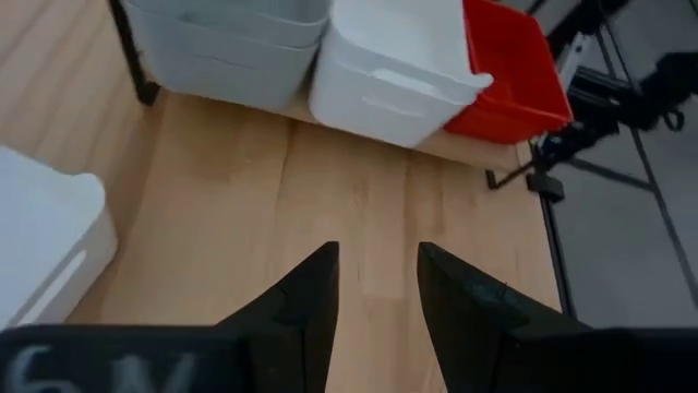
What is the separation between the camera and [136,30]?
256mm

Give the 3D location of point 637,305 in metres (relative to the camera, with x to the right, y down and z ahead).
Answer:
(1.315, 0.483, 1.606)

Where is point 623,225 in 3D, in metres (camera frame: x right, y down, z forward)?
(1.409, 0.132, 1.810)

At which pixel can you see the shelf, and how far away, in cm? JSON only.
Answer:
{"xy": [469, 144], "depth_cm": 38.9}

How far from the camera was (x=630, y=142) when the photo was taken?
2.176 metres

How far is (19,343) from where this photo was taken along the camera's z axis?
0.109 feet

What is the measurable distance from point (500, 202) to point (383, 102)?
0.225 m

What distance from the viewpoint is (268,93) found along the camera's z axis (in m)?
0.303

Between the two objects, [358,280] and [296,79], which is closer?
[296,79]

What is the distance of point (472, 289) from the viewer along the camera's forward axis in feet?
0.241

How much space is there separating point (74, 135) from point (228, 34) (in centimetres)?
17.1

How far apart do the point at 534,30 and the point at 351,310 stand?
14.71 inches

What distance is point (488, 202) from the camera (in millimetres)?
429

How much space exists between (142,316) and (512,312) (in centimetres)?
28.1

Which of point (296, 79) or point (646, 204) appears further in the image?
point (646, 204)

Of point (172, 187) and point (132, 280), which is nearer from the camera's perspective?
point (132, 280)

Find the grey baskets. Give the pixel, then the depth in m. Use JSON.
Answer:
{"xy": [218, 44], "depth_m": 0.256}

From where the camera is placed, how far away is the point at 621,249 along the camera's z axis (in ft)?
5.673

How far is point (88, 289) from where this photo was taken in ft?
0.851
